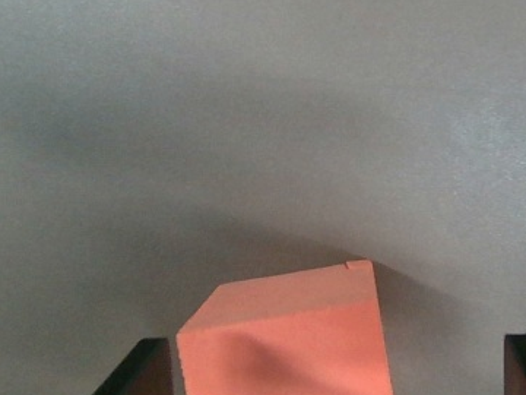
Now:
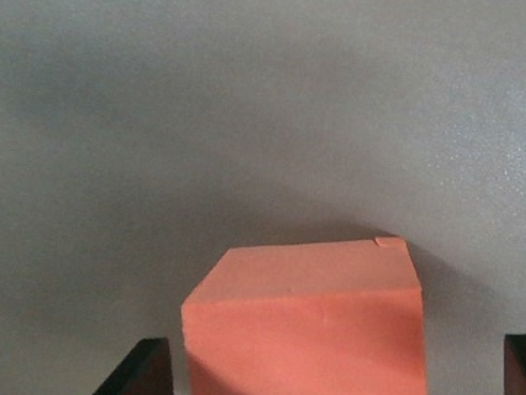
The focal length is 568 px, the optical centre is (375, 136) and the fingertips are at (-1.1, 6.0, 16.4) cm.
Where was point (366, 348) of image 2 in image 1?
[338, 359]
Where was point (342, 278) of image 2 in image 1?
[316, 299]
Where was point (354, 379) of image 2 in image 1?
[330, 386]
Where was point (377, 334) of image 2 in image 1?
[346, 345]
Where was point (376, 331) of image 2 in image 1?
[346, 343]
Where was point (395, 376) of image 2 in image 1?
[364, 381]
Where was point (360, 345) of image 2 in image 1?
[333, 356]
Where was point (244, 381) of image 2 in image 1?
[236, 392]
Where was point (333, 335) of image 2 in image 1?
[309, 348]
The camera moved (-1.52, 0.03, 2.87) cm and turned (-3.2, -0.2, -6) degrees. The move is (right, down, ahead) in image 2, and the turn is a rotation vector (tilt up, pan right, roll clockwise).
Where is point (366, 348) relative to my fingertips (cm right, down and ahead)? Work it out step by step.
Match in image 1: (338, 359)
Lens distortion: small
Corrected for the turn = (338, 359) rotated by (3.2, 0.2, 6) degrees = (320, 318)
Disparity in x = 320 − 366 = -46 px
Pixels from centre = 320 − 375 = -55 px
Depth = (focal length × move right − pixels from centre × move ahead) ÷ disparity = (568 × (-1.52) − (-55) × 2.87) ÷ (-46) = (-863.36 − (-157.85)) ÷ (-46) = -705.51 ÷ (-46) = 15.3 cm
Right of the camera = (x − centre x) × depth ÷ focal length = (366 − 375) × 15.3 ÷ 568 = -0.2 cm
Down from the camera = (y − centre y) × depth ÷ focal length = (348 − 136) × 15.3 ÷ 568 = 5.7 cm
From the fingertips = (right, down, depth) − fingertips = (-0.2, 5.7, 15.3) − (-1.1, 6.0, 16.4) = (0.9, -0.3, -1.1) cm
Between the fingers? yes
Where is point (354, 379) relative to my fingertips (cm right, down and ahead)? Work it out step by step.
Match in image 1: (330, 386)
Lens distortion: small
Corrected for the turn = (330, 386) rotated by (3.2, 0.2, 6) degrees = (309, 343)
Disparity in x = 309 − 354 = -45 px
Pixels from centre = 309 − 375 = -66 px
Depth = (focal length × move right − pixels from centre × move ahead) ÷ disparity = (568 × (-1.52) − (-66) × 2.87) ÷ (-45) = (-863.36 − (-189.42)) ÷ (-45) = -673.94 ÷ (-45) = 15.0 cm
Right of the camera = (x − centre x) × depth ÷ focal length = (354 − 375) × 15.0 ÷ 568 = -0.6 cm
Down from the camera = (y − centre y) × depth ÷ focal length = (379 − 136) × 15.0 ÷ 568 = 6.4 cm
From the fingertips = (right, down, depth) − fingertips = (-0.6, 6.4, 15.0) − (-1.1, 6.0, 16.4) = (0.5, 0.4, -1.4) cm
Between the fingers? yes
